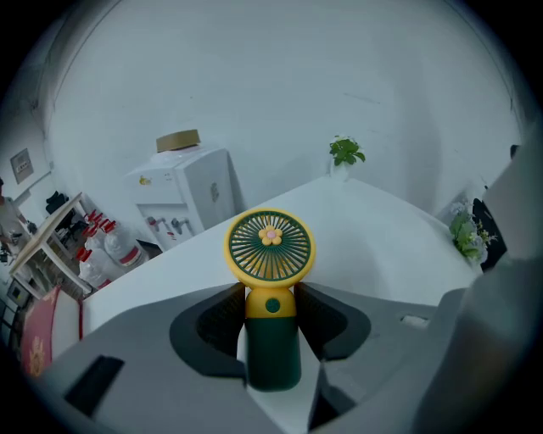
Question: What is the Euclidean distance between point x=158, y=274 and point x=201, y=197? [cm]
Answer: 24.5 cm

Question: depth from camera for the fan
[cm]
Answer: 10.0 cm

